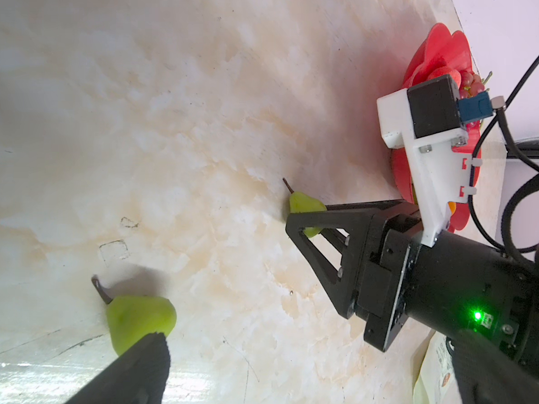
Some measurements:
Camera view: the pear @ <139, 316> left or right of the gripper? The pear @ <139, 316> lies to the gripper's left.
How far in front of the tool tip does the pear @ <139, 316> sit along the gripper's axis, ignoring sideways offset in mm? The pear @ <139, 316> lies ahead of the gripper tips, along the gripper axis, by 47 millimeters.
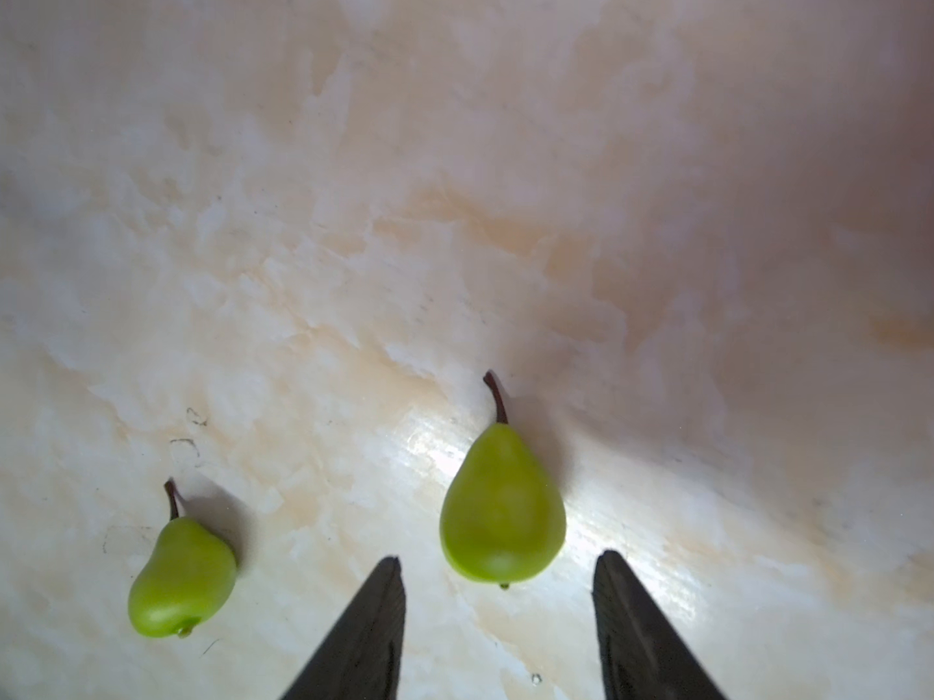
Camera view: the green pear @ <184, 584> left or right of the gripper? The green pear @ <184, 584> lies to the gripper's left.
How far in front of the tool tip does the green pear @ <184, 584> sit along the gripper's axis, ignoring sideways offset in mm? The green pear @ <184, 584> lies ahead of the gripper tips, along the gripper axis, by 31 millimeters.
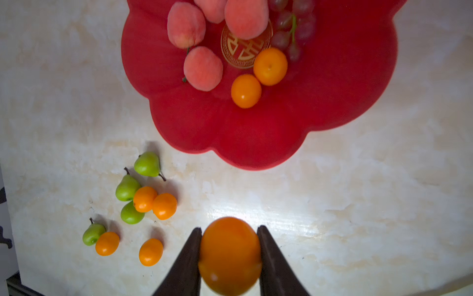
Camera view: the small orange @ <151, 248> left or right of the gripper? The small orange @ <151, 248> lies to the gripper's left.
How far in front of the tool tip does the pear @ <128, 185> sit along the gripper's axis, ignoring sideways offset in mm? The pear @ <128, 185> lies ahead of the gripper tips, along the gripper axis, by 128 millimeters.
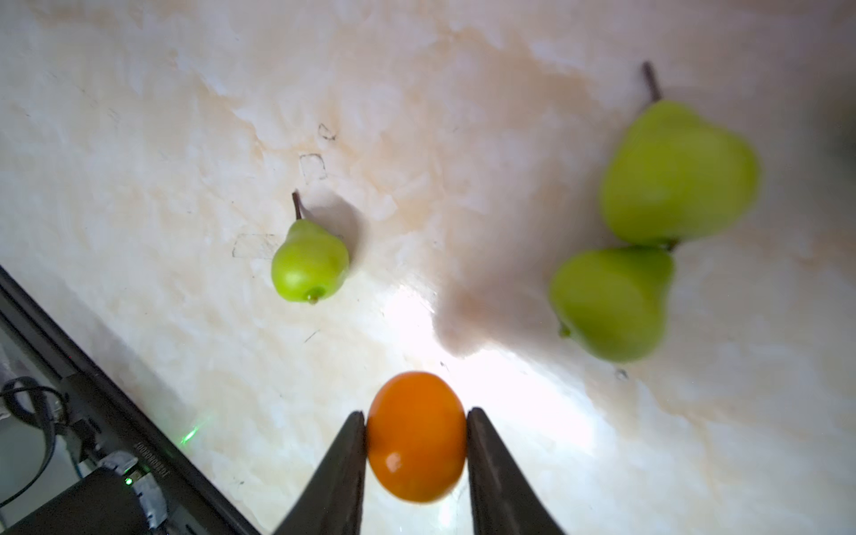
Camera view: the pear @ <611, 285> left or right of the gripper? The pear @ <611, 285> lies to the gripper's right.
